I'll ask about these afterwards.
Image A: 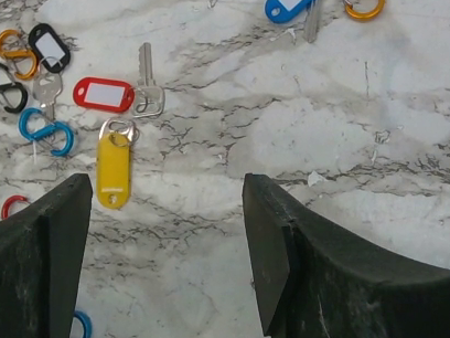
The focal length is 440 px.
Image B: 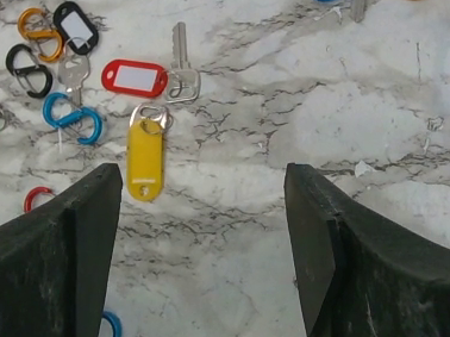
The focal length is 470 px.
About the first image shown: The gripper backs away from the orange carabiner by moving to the right.
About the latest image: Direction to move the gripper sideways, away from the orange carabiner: right.
